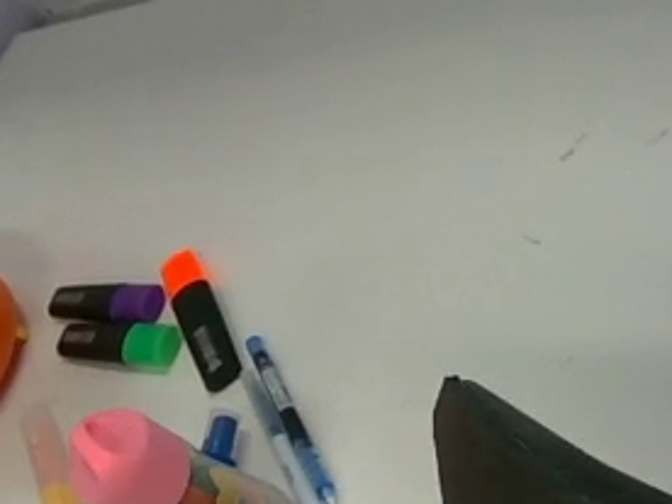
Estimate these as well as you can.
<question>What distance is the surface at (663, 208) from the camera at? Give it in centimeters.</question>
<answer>I'd estimate 44.6 centimeters.</answer>
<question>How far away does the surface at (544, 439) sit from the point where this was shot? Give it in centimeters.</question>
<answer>Looks like 11.9 centimeters.</answer>
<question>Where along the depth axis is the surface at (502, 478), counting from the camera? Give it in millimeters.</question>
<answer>Maybe 118 millimeters.</answer>
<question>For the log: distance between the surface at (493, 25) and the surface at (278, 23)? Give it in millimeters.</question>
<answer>I get 187 millimeters.</answer>
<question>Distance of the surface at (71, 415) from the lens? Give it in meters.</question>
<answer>It's roughly 0.586 meters from the lens.</answer>
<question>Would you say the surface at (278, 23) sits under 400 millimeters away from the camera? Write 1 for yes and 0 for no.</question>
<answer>0</answer>
